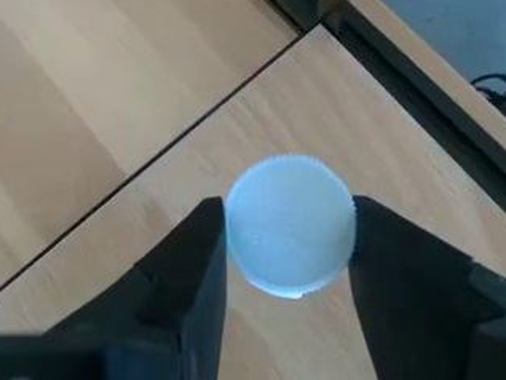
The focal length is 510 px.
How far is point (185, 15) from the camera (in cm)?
23.2
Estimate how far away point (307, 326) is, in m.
0.161
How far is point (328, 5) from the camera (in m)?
0.177
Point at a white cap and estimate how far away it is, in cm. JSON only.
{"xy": [289, 208], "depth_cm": 10.0}
